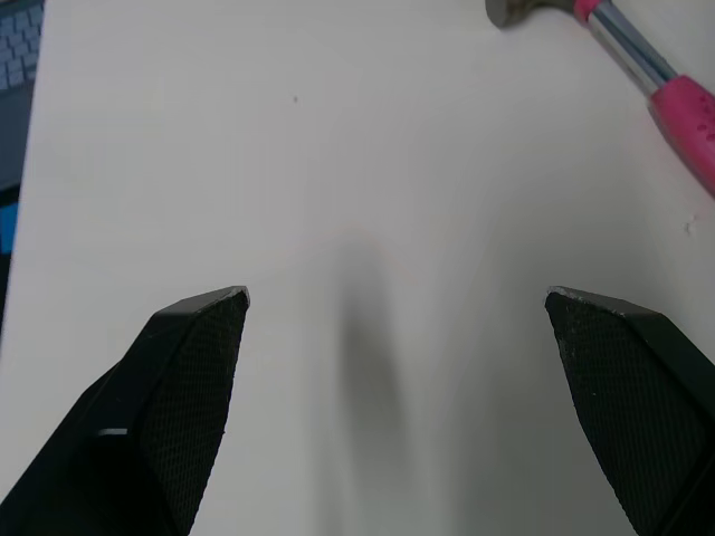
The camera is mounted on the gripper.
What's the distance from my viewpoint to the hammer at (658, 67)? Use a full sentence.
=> The hammer at (658, 67) sits 161 millimetres from the camera.
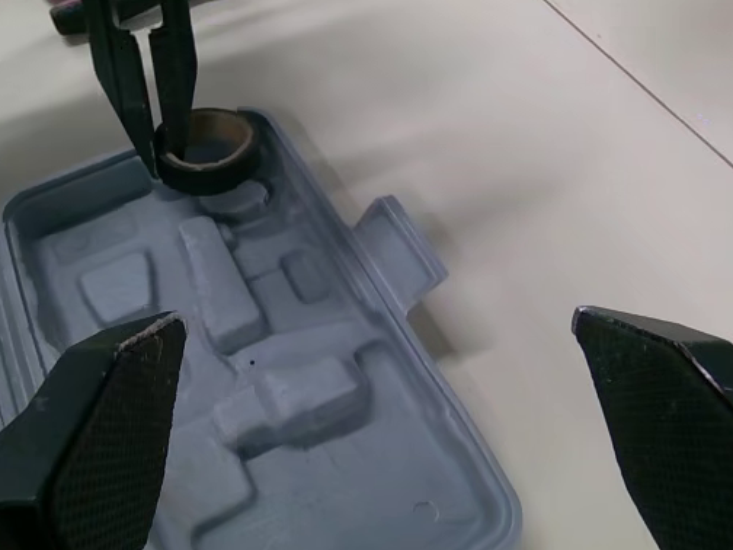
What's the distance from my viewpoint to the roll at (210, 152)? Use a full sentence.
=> The roll at (210, 152) sits 226 millimetres from the camera.
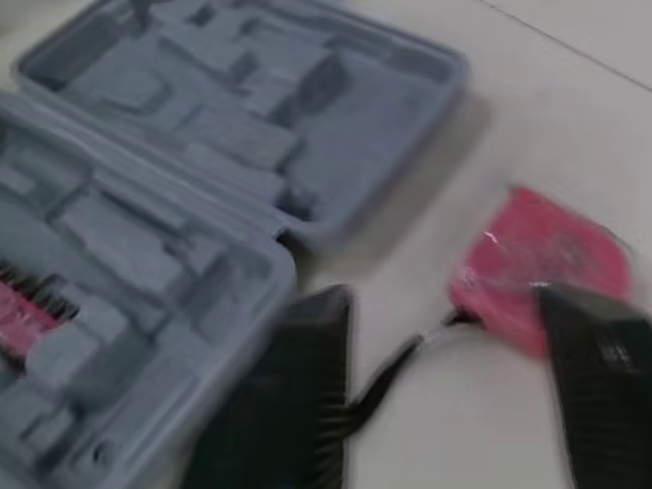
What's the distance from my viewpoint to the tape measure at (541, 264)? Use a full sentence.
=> The tape measure at (541, 264) sits 226 millimetres from the camera.
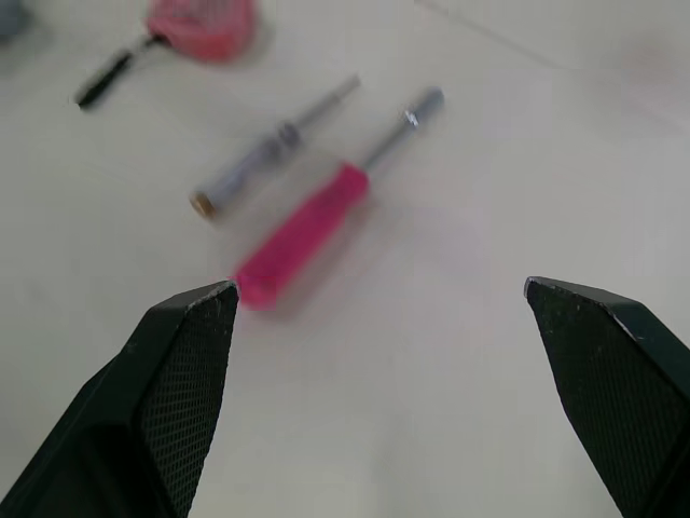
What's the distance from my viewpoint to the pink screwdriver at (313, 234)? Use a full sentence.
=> The pink screwdriver at (313, 234) sits 199 millimetres from the camera.
